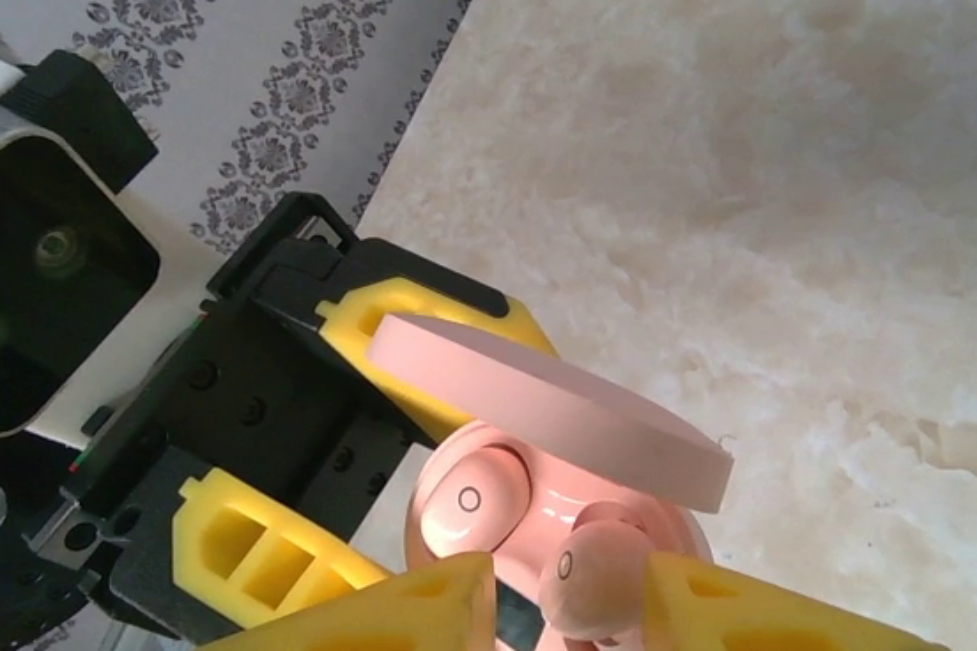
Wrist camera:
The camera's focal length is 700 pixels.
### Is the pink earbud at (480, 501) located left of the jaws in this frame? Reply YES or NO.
YES

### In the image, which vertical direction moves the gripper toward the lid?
up

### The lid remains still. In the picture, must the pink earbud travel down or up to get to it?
up

